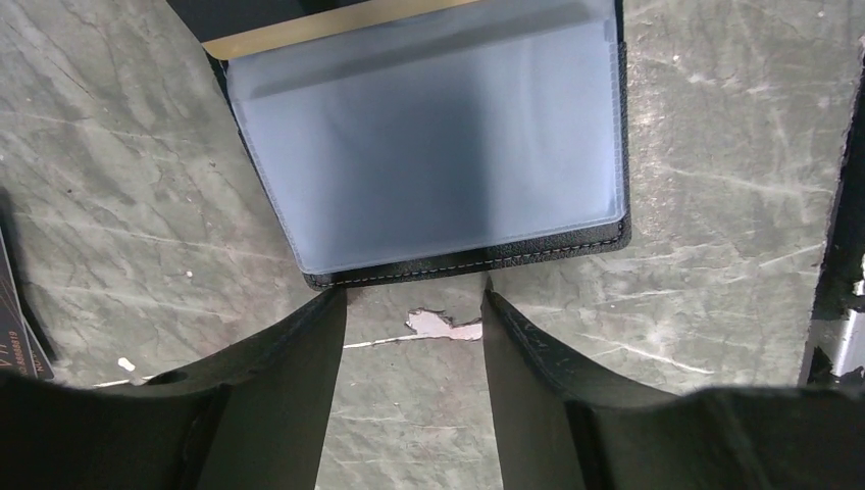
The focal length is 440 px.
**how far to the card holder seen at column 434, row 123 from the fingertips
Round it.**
6cm.

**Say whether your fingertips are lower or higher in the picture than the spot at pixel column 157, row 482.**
Higher.

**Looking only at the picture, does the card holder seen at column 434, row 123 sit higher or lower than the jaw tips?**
Higher.

